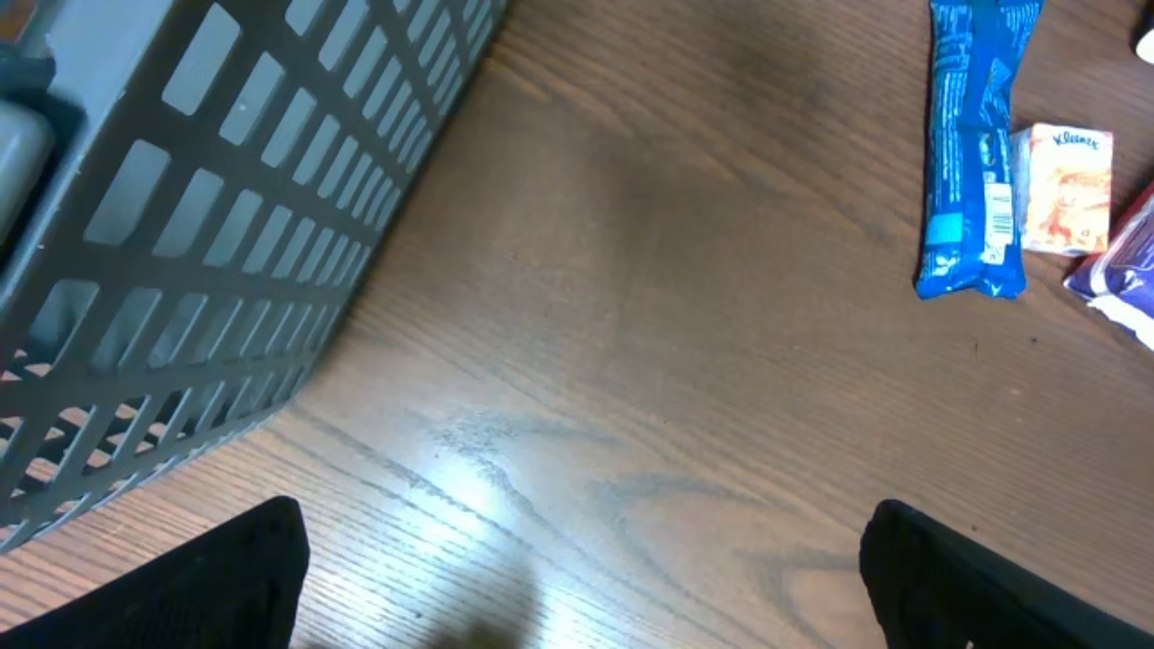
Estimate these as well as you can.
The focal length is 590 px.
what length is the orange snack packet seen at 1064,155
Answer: 7.7 centimetres
